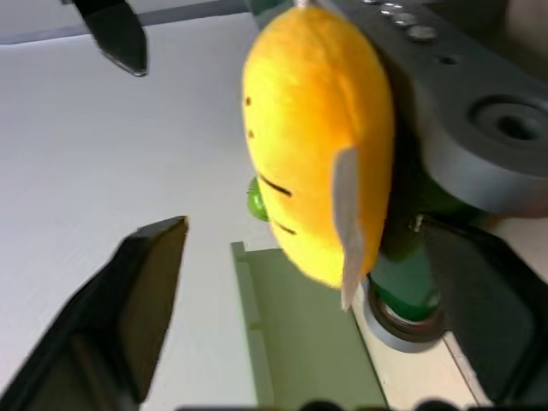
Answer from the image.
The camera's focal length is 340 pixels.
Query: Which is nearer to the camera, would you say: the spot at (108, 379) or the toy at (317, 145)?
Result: The spot at (108, 379), it seems.
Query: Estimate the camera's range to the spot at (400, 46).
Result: The camera is 10.0 cm from the spot at (400, 46).
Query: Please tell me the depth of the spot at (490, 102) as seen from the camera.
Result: 7.6 cm.
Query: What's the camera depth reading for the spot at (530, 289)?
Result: 6.4 cm or so.
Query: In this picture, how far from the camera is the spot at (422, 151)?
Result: It's about 8.4 cm away.
